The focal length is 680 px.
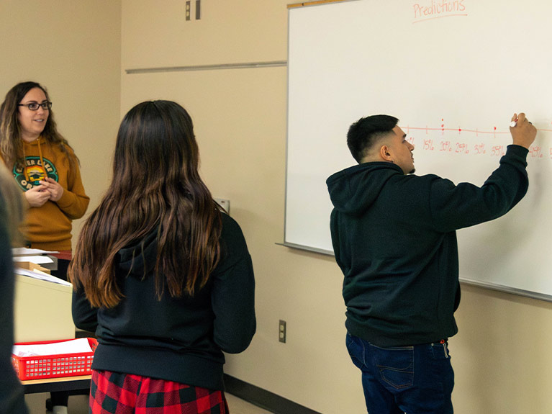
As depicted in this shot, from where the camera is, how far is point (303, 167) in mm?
3333

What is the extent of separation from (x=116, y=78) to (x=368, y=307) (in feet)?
10.4

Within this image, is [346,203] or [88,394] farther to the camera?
[88,394]

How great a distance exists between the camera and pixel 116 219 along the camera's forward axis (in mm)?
1643

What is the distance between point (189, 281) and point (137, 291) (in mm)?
148

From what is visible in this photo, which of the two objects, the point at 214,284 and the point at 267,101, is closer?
the point at 214,284

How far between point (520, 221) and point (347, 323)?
0.71 meters

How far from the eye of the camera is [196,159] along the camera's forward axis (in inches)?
66.7

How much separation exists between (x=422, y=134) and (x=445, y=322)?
866 mm

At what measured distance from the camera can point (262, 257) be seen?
3760 mm

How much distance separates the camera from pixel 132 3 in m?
4.64

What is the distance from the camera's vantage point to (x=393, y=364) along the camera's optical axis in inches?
84.5

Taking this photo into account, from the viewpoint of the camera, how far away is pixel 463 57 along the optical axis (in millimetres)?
2581

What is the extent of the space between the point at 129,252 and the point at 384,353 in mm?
960

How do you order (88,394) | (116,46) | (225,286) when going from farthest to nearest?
(116,46)
(88,394)
(225,286)

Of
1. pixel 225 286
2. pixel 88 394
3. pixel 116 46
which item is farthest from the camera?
pixel 116 46

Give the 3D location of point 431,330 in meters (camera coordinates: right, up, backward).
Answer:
(0.49, -0.39, -2.12)

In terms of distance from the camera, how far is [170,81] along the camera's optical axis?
170 inches

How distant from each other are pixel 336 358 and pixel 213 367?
5.61ft

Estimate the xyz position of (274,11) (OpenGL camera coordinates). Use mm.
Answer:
(-8, 1036, -3584)

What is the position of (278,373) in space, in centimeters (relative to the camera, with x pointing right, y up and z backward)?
(2, -91, -371)

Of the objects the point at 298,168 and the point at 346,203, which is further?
the point at 298,168

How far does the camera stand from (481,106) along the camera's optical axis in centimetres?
251
